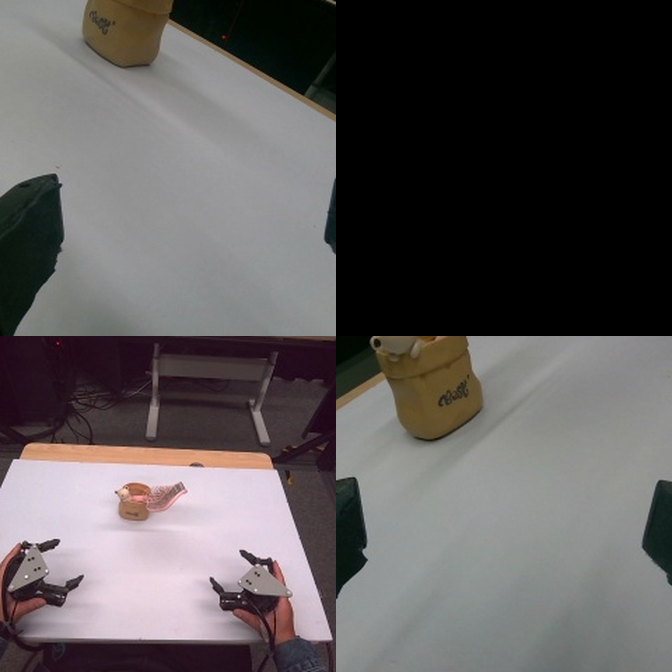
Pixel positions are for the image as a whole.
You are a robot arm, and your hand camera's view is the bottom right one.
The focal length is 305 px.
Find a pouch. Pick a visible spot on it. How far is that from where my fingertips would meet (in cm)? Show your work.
Where the fingertips would meet: pixel (510, 509), depth ≈ 11.2 cm
Pouch: pixel (431, 387), depth ≈ 24.9 cm
Ahead = object depth − fingertip depth = 24.9 − 11.2 = 13.7 cm
Right of the fingertips ≈ -5.2 cm
Down from the fingertips ≈ -9.8 cm
Total distance = √(ahead² + right² + down²) = √(13.7² + (-5.2)² + (-9.8)²) = 17.6 cm
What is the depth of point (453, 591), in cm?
16.8
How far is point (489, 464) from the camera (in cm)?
23.9
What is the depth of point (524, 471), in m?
0.223
